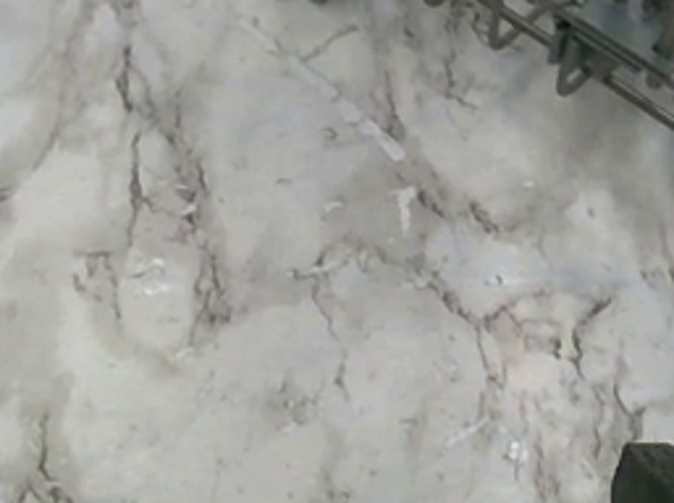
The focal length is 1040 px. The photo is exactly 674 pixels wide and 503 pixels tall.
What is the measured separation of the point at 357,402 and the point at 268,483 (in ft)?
0.13

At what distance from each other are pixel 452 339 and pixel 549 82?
0.11m

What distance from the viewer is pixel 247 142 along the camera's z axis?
1.258 feet

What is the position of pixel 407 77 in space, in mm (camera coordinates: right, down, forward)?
(27, -65, 394)

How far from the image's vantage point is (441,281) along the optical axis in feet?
1.16

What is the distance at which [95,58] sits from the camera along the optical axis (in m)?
0.41

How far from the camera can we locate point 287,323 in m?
0.35

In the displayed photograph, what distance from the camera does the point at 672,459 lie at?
0.13 metres

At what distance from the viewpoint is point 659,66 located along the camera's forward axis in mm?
300

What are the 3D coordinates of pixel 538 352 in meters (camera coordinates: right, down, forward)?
(0.067, 0.034, 0.338)

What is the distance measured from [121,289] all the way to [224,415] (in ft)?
0.20

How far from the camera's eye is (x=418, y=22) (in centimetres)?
40.5

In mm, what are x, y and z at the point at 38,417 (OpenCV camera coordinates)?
(-98, 55, 336)

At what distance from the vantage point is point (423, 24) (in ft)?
1.33

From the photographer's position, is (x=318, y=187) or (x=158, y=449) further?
(x=318, y=187)

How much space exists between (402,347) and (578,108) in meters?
0.12

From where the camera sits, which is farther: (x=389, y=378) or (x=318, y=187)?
(x=318, y=187)

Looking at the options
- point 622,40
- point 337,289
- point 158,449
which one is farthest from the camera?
point 337,289

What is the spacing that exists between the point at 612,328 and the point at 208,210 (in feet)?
0.48

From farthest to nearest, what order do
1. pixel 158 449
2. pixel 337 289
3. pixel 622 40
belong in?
pixel 337 289 → pixel 158 449 → pixel 622 40

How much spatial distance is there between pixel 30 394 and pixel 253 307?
79 millimetres

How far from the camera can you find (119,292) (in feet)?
1.17
